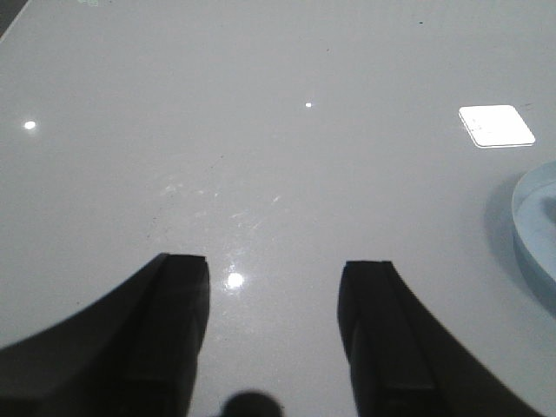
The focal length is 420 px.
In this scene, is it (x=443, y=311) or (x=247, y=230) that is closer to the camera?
(x=443, y=311)

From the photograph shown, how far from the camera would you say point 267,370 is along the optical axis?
0.302 m

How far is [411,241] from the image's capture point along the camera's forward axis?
37.7 cm

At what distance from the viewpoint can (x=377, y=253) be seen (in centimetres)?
36.8

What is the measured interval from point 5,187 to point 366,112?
39.2 cm

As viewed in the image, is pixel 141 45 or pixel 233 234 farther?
pixel 141 45

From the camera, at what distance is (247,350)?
312 mm

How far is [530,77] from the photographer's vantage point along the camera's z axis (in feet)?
1.806

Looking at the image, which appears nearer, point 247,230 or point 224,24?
point 247,230

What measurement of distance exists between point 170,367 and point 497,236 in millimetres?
369

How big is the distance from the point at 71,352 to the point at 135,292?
2.3 centimetres

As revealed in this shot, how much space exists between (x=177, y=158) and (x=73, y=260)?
5.68 inches

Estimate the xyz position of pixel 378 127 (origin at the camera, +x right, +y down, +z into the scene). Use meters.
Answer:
(0.113, -0.070, 0.485)

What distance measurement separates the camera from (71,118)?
502 mm

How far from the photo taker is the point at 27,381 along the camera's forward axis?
0.061 m

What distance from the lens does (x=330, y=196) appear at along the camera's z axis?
41.3 centimetres

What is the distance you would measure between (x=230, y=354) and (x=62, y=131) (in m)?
0.329

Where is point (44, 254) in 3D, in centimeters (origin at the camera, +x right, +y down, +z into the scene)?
(-20.1, 5.7, 37.0)

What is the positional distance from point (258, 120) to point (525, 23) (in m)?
0.462

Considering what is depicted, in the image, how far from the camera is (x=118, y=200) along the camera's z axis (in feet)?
1.352

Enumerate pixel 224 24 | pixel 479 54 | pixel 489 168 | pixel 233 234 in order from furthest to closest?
pixel 224 24
pixel 479 54
pixel 489 168
pixel 233 234

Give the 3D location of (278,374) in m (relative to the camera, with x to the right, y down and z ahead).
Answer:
(0.000, 0.130, 0.300)

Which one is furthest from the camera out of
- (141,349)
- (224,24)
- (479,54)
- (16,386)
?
(224,24)
